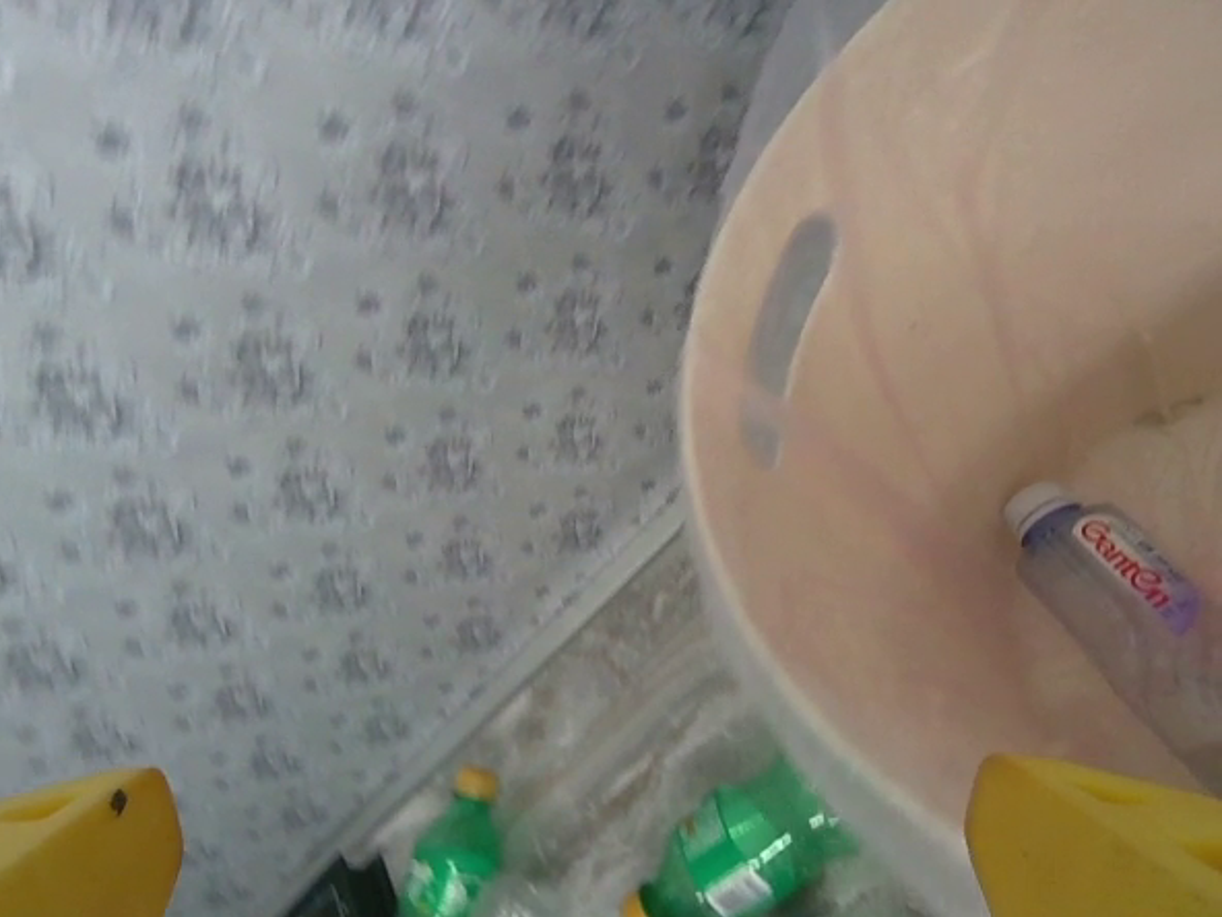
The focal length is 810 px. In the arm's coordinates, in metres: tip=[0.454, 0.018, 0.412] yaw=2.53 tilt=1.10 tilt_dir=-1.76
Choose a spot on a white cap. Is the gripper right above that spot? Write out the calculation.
White cap: at (1037, 500)
Going straight down, the gripper lands at: (885, 854)
Gap right in the picture ≈ 0.022 m
Gap up in the picture ≈ 0.173 m
Picture right, in the arm's axes = (cos(yaw), sin(yaw)) = (cos(2.53), sin(2.53)) = (-0.819, 0.574)
Picture up, in the arm's axes = (-sin(yaw), cos(yaw)) = (-0.574, -0.819)
Move = gap right × picture right + gap up × picture up = 0.022 × (-0.819, 0.574) + 0.173 × (-0.574, -0.819) = (-0.117, -0.129) m
New position = tip + move = (0.454, 0.018) + (-0.117, -0.129) = (0.337, -0.111) m
Length of the move = √((-0.117)² + (-0.129)²) = 0.174 m
Lined up (within 0.02 m)? 0.174 ≥ 0.02, so no
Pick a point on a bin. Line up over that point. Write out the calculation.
Bin: at (958, 304)
Going straight down, the gripper lands at: (885, 854)
Gap right in the picture ≈ 0.030 m
Gap up in the picture ≈ 0.202 m
Picture right, in the arm's axes = (cos(yaw), sin(yaw)) = (cos(2.53), sin(2.53)) = (-0.819, 0.574)
Picture up, in the arm's axes = (-sin(yaw), cos(yaw)) = (-0.574, -0.819)
Move = gap right × picture right + gap up × picture up = 0.030 × (-0.819, 0.574) + 0.202 × (-0.574, -0.819) = (-0.141, -0.148) m
New position = tip + move = (0.454, 0.018) + (-0.141, -0.148) = (0.313, -0.130) m
Length of the move = √((-0.141)² + (-0.148)²) = 0.204 m
Lined up already (within 0.02 m)? 0.204 ≥ 0.02, so no
